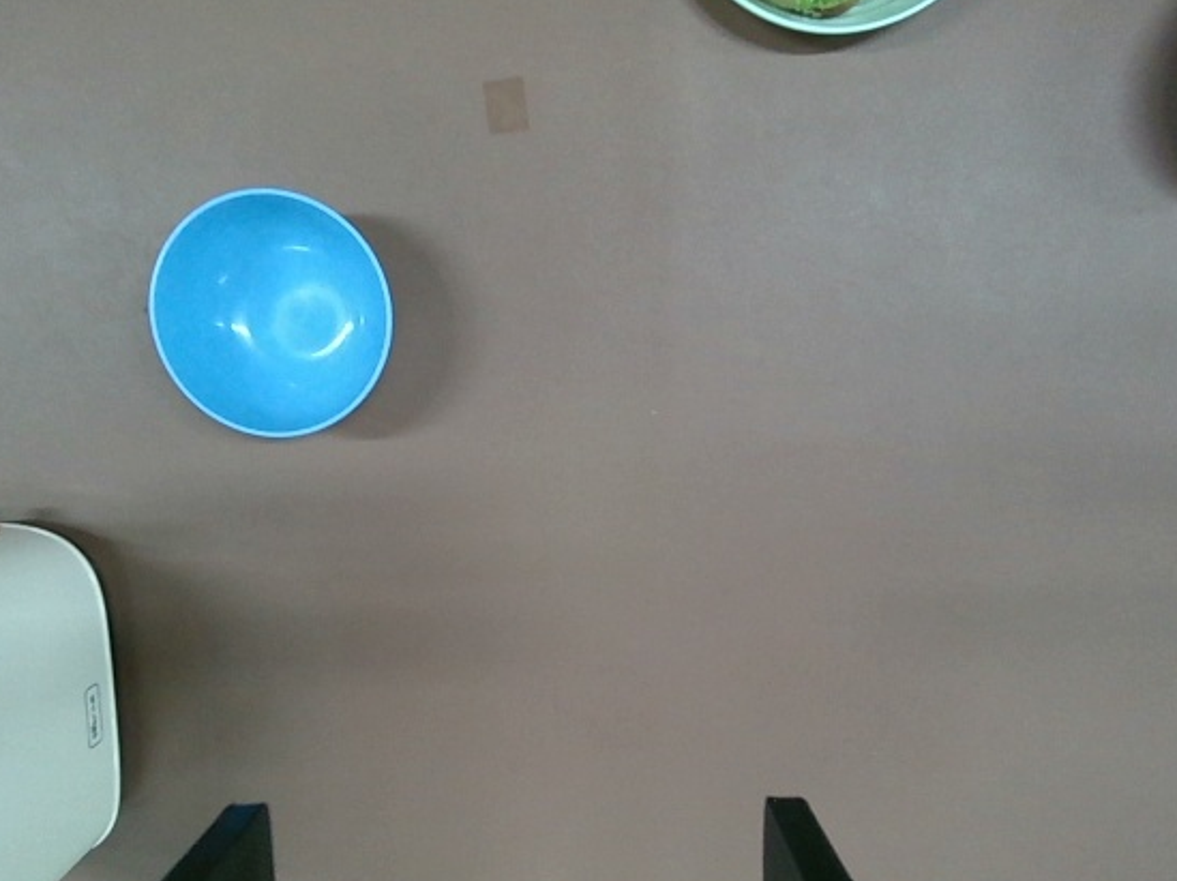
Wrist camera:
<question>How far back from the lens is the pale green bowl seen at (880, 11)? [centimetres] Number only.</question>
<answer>46.3</answer>
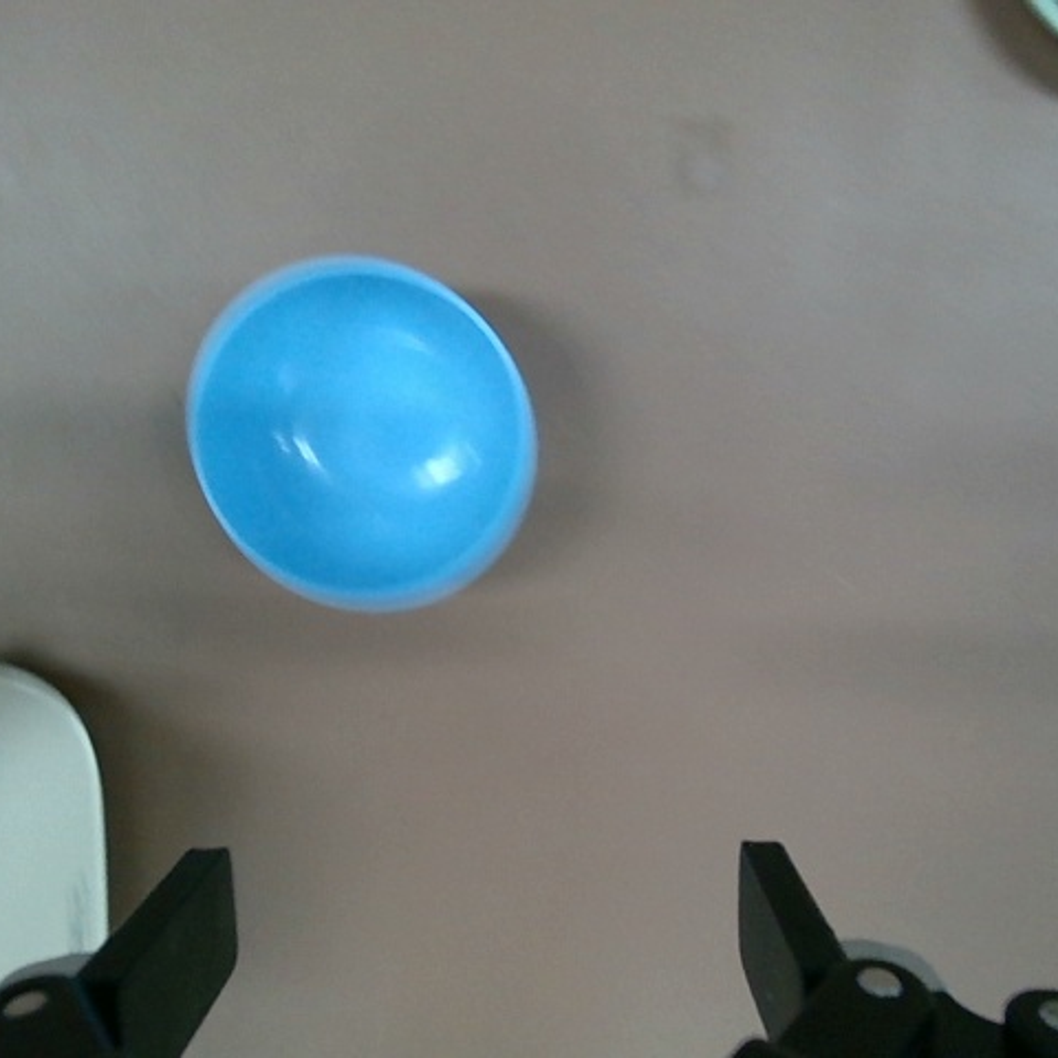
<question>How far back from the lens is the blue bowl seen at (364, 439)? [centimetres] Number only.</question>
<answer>37.9</answer>
